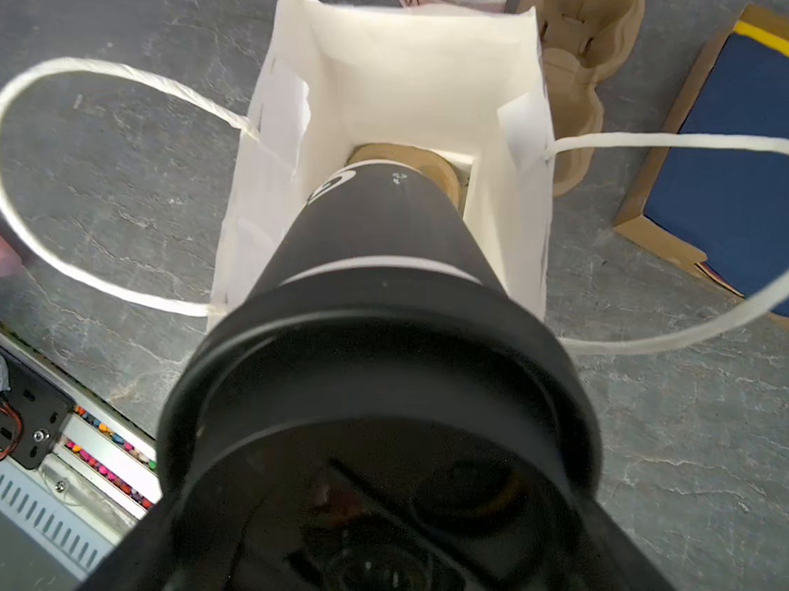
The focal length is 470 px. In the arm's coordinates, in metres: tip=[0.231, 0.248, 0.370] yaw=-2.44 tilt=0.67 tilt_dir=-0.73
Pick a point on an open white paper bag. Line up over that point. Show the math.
Open white paper bag: pixel (391, 73)
Spot straight below the gripper: (406, 371)
Offset right in the image ≈ 0.001 m
Offset up in the image ≈ 0.158 m
Image right, in the arm's axes = (cos(yaw), sin(yaw)) = (cos(-2.44), sin(-2.44)) = (-0.764, -0.645)
Image up, in the arm's axes = (-sin(yaw), cos(yaw)) = (0.645, -0.764)
Move = offset right * image right + offset up * image up = 0.001 * (-0.764, -0.645) + 0.158 * (0.645, -0.764) = (0.101, -0.121) m
New position = tip + move = (0.231, 0.248) + (0.101, -0.121) = (0.332, 0.127) m
Length of the move = sqrt(0.101^2 + (-0.121)^2) = 0.158 m
Lined up before moving (within 0.02 m)? 0.158 >= 0.02, so no
